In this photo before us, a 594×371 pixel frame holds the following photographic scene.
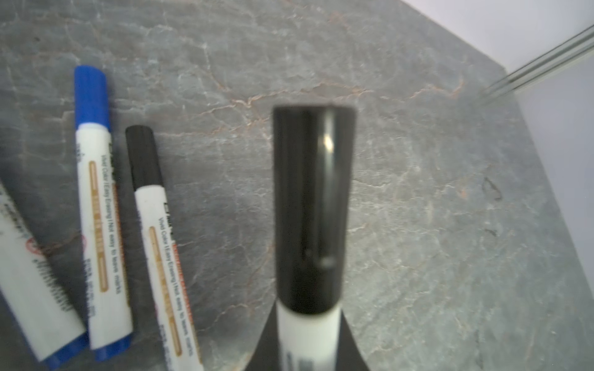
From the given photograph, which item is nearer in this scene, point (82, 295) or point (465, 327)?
point (82, 295)

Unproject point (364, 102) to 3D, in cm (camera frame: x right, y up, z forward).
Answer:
(6.9, 8.1, 22.7)

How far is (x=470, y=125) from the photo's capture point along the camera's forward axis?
32.2cm

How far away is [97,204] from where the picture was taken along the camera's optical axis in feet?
0.336

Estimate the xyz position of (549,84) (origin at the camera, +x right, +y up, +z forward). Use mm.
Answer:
(549, 202, 460)

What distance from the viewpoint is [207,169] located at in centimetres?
14.0

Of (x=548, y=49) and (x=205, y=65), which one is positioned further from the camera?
(x=548, y=49)

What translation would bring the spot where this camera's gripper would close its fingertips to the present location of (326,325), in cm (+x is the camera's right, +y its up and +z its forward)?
(0.7, 1.7, -4.2)

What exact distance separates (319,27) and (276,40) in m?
0.065

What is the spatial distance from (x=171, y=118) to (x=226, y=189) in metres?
0.057

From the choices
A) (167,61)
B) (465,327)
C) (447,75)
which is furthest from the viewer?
(447,75)

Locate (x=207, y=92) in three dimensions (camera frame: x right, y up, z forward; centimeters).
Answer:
(-6.9, 6.2, 15.5)

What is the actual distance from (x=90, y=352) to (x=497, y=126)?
1.776 feet

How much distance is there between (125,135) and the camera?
0.125m

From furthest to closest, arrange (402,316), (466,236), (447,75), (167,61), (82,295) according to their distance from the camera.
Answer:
(447,75), (466,236), (402,316), (167,61), (82,295)

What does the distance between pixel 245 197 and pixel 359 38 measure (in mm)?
235

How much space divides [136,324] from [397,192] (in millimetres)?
217

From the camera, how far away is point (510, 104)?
0.424 metres

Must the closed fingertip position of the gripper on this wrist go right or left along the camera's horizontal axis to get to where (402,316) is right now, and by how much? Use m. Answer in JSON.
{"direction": "right", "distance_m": 0.085}

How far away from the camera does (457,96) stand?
330mm

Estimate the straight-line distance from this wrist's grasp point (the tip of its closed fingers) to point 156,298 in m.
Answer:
0.073

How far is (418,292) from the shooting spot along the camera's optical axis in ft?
0.615

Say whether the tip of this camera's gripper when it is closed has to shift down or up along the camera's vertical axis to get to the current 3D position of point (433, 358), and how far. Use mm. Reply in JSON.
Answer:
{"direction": "down", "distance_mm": 87}

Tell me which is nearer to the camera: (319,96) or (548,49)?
(319,96)

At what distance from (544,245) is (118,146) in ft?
1.740

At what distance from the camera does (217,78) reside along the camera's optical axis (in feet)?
0.528

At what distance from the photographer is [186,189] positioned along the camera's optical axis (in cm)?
13.1
